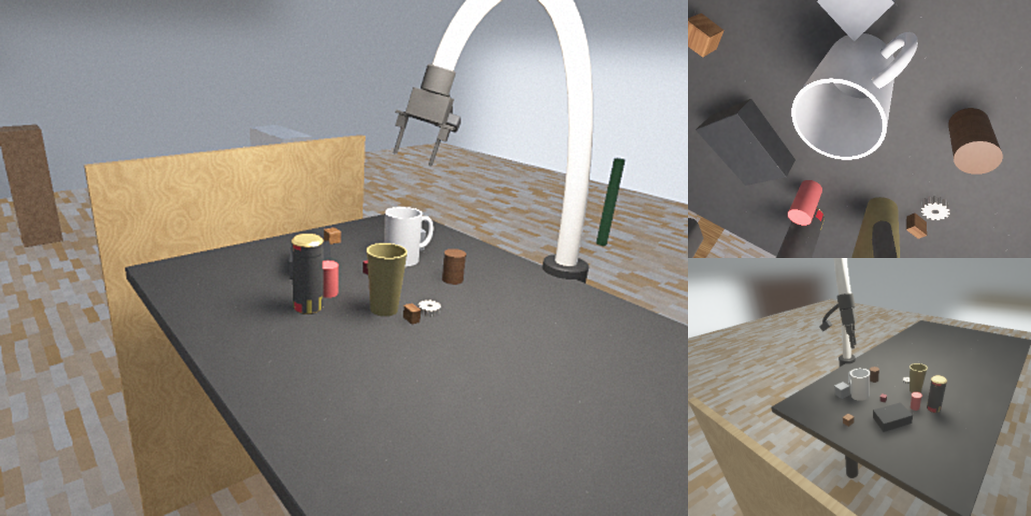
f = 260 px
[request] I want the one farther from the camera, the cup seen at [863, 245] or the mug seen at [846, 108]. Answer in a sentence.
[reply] Of the cup seen at [863, 245] and the mug seen at [846, 108], the one farther from the camera is the cup.
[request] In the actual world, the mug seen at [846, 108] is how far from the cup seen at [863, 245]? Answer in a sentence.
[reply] As the crow flies, the mug seen at [846, 108] to the cup seen at [863, 245] is 185 millimeters.
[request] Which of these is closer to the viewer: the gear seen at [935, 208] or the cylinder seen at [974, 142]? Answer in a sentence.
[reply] Of the gear seen at [935, 208] and the cylinder seen at [974, 142], nearest the camera position is the cylinder.
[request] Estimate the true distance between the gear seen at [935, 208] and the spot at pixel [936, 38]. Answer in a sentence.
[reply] The distance of the gear seen at [935, 208] from the spot at pixel [936, 38] is about 240 millimeters.
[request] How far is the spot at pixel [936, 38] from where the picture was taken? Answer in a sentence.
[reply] The spot at pixel [936, 38] appears at a camera distance of 261 millimeters.
